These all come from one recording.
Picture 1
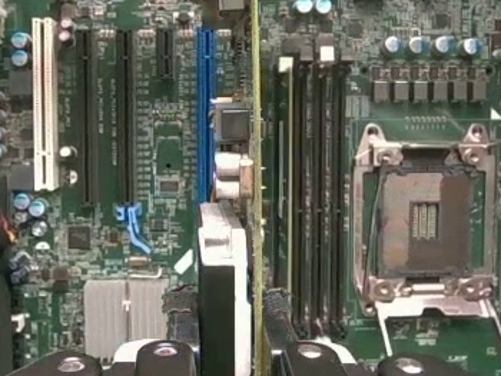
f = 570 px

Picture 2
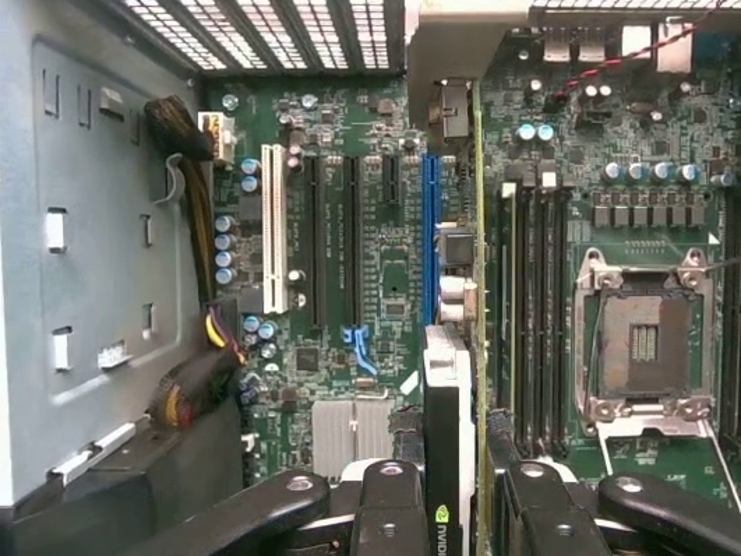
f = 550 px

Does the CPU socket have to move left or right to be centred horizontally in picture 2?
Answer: left
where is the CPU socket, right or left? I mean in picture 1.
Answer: right
